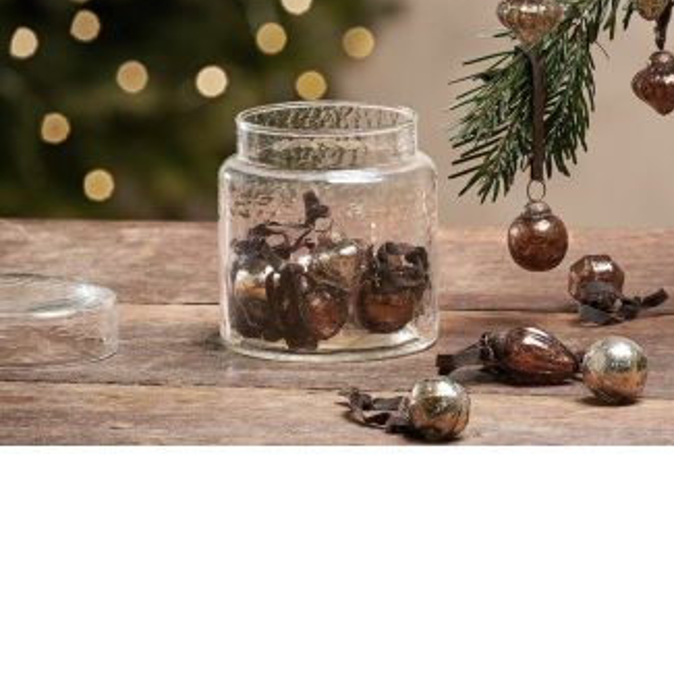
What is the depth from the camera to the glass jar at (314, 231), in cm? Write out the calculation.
Edge pixels: (323, 100), (323, 360)
True span parallel to the image plane ~ 12.4 cm
Apparent span = 360 - 100 = 260 px
Focal length ~ 3040 px
Distance = focal length * true span / apparent span = 3040 * 12.4 / 260 = 145.0 cm
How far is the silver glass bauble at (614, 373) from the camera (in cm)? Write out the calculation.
Edge pixels: (580, 369), (648, 369)
True span parallel to the image plane ~ 3.0 cm
Apparent span = 648 - 580 = 68 px
Distance = focal length * true span / apparent span = 3040 * 3.0 / 68 = 134.1 cm
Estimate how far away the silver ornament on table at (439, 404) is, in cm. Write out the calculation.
Edge pixels: (437, 376), (437, 440)
True span parallel to the image plane ~ 2.8 cm
Apparent span = 440 - 376 = 64 px
Distance = focal length * true span / apparent span = 3040 * 2.8 / 64 = 133.0 cm
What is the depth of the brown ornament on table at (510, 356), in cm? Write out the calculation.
Edge pixels: (439, 354), (580, 370)
True span parallel to the image plane ~ 6.5 cm
Apparent span = sqrt((580 - 439)**2 + (370 - 354)**2) = 142 px
Distance = focal length * true span / apparent span = 3040 * 6.5 / 142 = 139.2 cm
